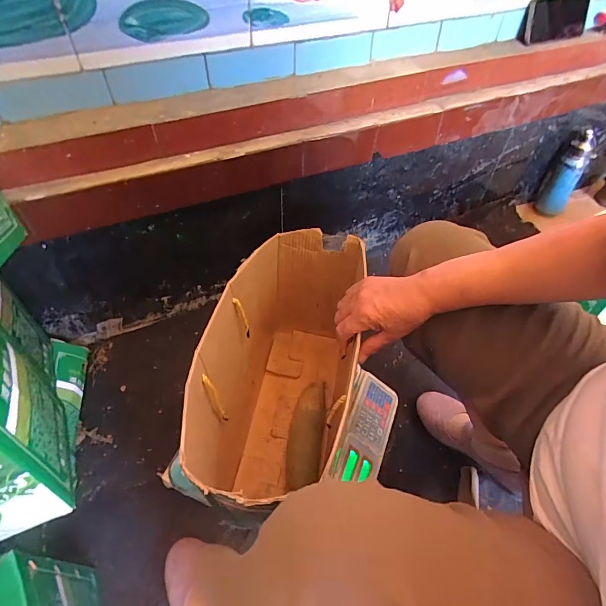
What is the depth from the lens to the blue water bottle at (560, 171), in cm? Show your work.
Edge pixels: (589, 127), (542, 216)
Actual size parallel to the image plane ≈ 28.3 cm
Size in pixels = √((589 - 542)² + (216 - 127)²) = 101 px
Focal length ≈ 390 px
Depth = focal length · actual size / size in pixels = 390 · 28.3 / 101 = 109.3 cm
